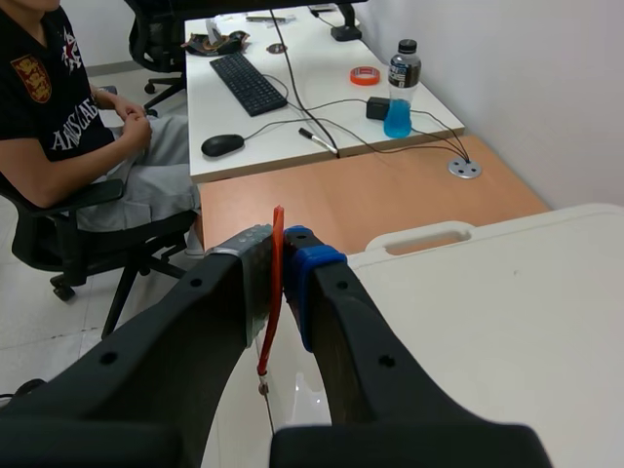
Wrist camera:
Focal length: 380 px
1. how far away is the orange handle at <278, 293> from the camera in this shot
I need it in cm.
12.1 cm
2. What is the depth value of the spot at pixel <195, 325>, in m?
0.081 m
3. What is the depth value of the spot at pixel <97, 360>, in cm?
6.4 cm
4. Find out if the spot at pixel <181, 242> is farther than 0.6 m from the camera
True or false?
true
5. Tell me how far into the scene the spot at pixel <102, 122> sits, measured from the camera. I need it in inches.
46.9 in
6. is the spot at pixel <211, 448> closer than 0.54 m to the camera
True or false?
true
